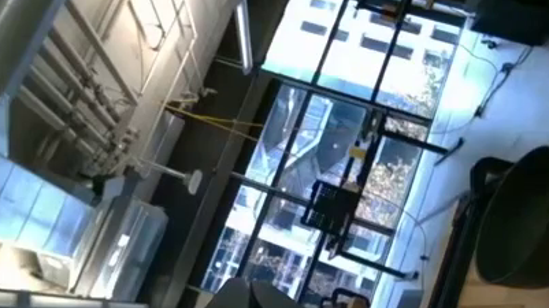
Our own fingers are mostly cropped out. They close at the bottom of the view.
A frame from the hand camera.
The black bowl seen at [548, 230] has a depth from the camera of 38 centimeters.
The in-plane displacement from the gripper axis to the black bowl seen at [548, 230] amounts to 28 centimeters to the right and 9 centimeters down.
